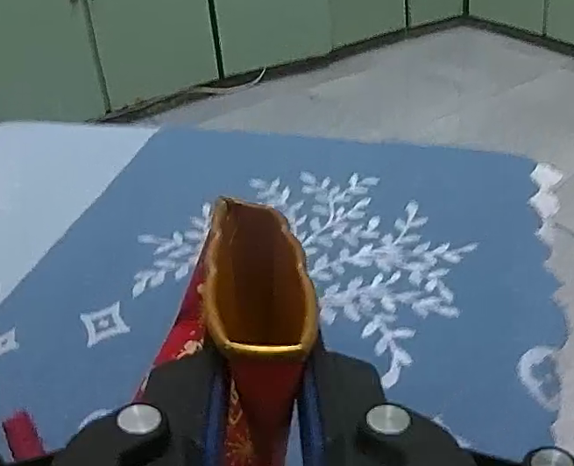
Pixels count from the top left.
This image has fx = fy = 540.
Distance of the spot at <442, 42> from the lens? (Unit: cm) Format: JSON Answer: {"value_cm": 216.7}
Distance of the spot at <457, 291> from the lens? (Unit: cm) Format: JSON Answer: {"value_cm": 28.5}
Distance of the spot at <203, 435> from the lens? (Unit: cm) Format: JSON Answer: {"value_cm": 7.9}
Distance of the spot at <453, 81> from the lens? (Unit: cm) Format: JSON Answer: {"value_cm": 181.6}
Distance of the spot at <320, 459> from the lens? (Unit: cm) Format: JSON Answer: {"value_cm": 7.6}
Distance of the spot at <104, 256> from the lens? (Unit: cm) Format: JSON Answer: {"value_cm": 34.2}
